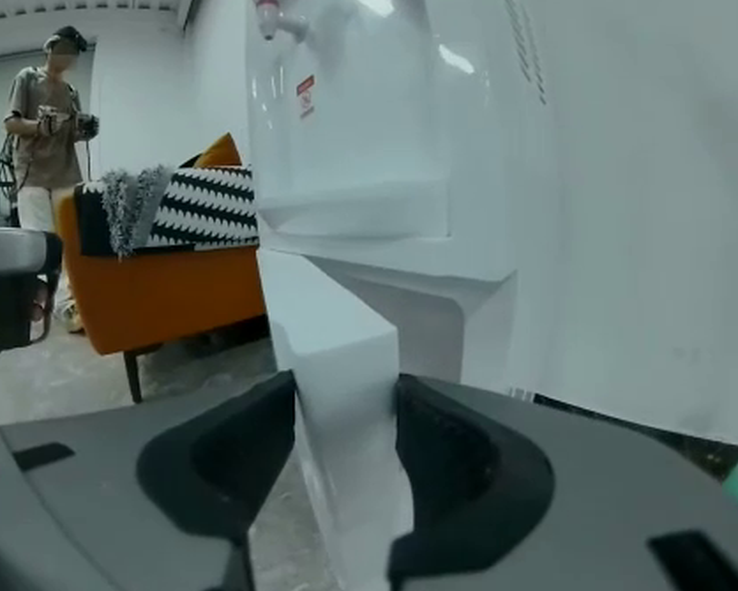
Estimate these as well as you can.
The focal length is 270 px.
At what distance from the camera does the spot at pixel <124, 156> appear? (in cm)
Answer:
162.0 centimetres
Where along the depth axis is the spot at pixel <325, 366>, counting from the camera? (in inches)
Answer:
3.6 inches
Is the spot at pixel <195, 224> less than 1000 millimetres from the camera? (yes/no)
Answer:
Yes
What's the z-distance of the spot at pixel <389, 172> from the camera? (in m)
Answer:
0.187 metres
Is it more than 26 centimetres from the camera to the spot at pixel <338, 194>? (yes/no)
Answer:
No
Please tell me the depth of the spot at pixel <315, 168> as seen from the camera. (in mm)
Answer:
247 millimetres
